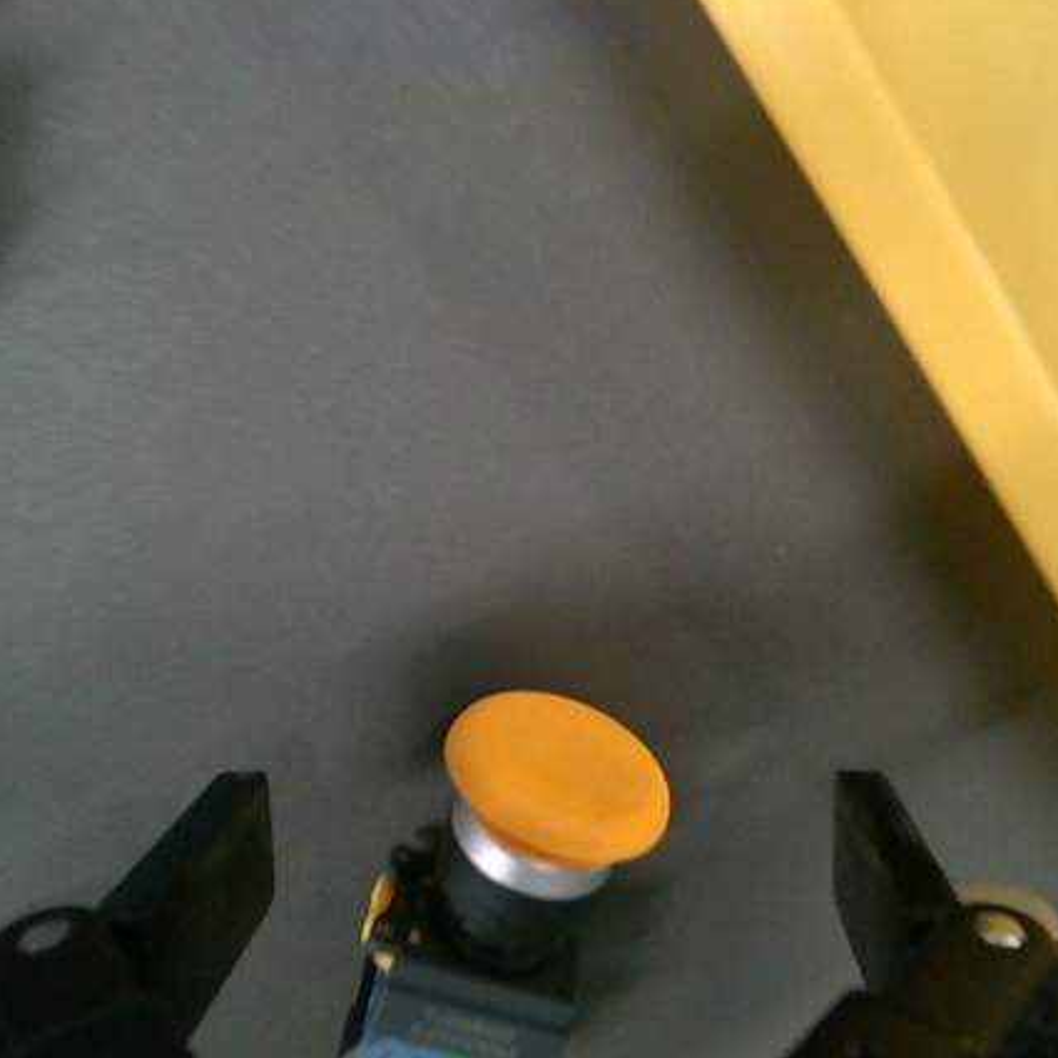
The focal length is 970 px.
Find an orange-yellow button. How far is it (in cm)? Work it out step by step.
Position in the image: (553, 775)
Edges: (452, 727), (663, 832)
Apparent span = √((663 - 452)² + (832 - 727)²) = 236 px
True span ≈ 3.9 cm
Distance from the camera = focal length · true span / apparent span = 970 · 3.9 / 236 = 16.0 cm
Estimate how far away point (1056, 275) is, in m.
0.16
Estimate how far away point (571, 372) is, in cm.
16.5
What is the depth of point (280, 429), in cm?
16.3
